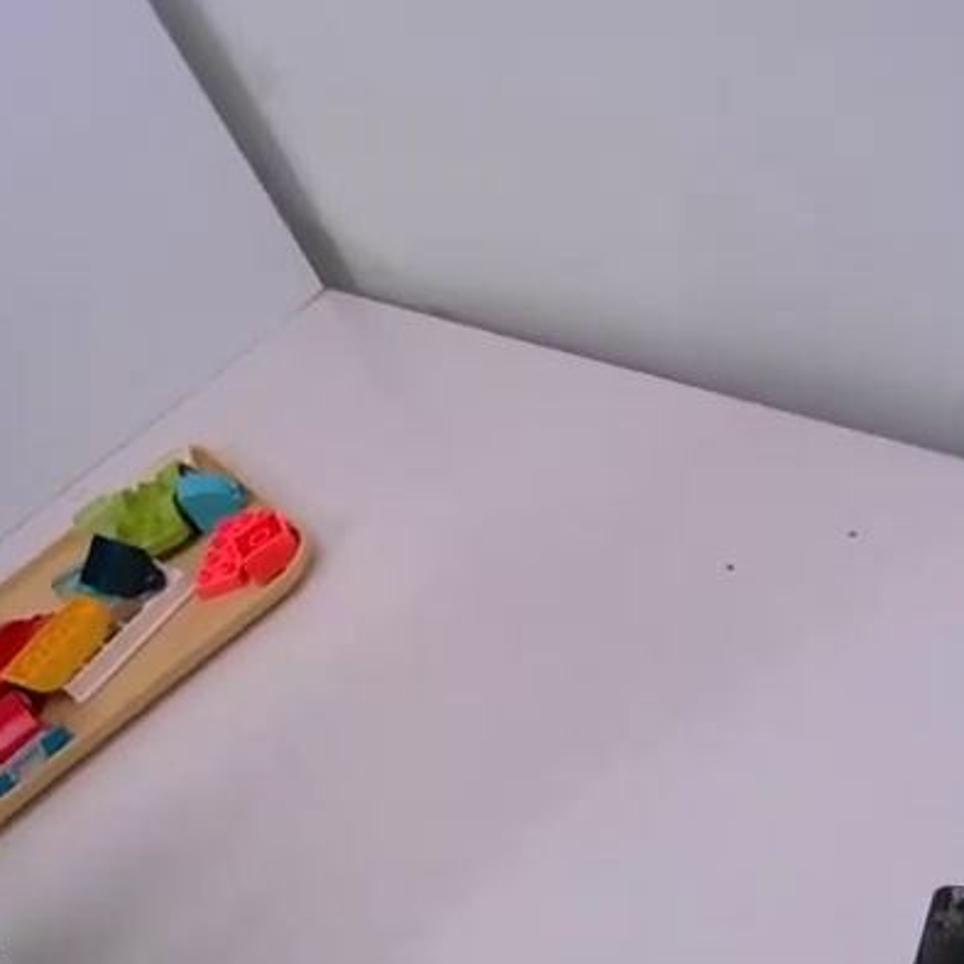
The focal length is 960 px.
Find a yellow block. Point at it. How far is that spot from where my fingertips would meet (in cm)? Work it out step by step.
Where the fingertips would meet: pixel (452, 947), depth ≈ 9.5 cm
Yellow block: pixel (64, 644), depth ≈ 54.6 cm
Forward = object depth - fingertip depth = 54.6 - 9.5 = 45.1 cm
Right of the fingertips ≈ -21.8 cm
Down from the fingertips ≈ -0.7 cm
Total distance = √(forward² + right² + down²) = √(45.1² + (-21.8)² + (-0.7)²) = 50.1 cm
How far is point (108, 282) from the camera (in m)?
0.799
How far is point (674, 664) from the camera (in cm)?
37.0
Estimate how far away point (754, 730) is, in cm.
33.2
